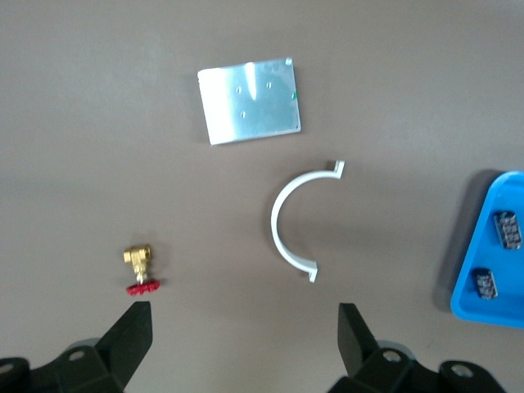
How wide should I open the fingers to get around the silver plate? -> It measures about 0.129 m.
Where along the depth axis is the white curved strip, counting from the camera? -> Estimated at 0.517 m.
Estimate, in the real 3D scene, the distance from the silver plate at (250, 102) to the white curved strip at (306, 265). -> About 0.269 m.
